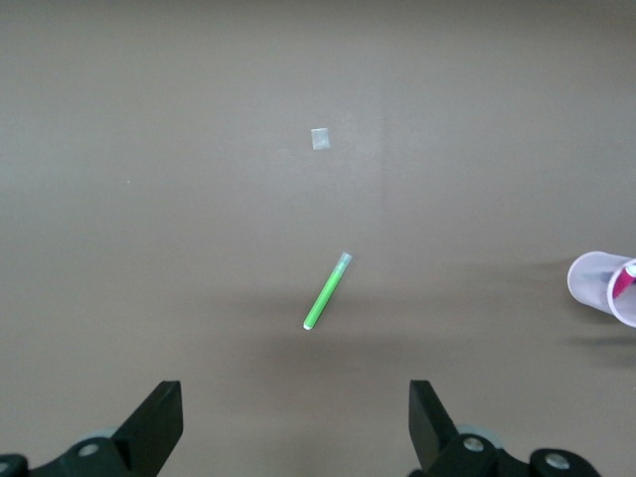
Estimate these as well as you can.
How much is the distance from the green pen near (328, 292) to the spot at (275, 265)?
About 0.090 m
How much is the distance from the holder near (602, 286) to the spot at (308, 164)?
About 0.430 m
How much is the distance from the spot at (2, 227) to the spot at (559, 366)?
About 0.895 m
